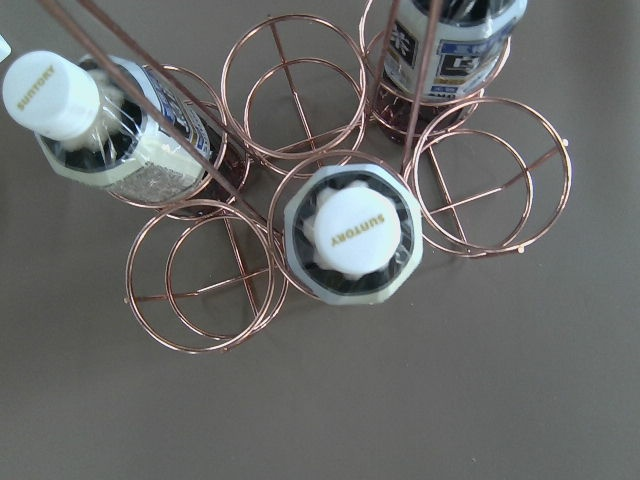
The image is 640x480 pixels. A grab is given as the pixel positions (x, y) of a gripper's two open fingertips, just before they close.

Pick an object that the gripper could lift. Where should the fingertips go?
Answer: [[263, 236], [441, 233]]

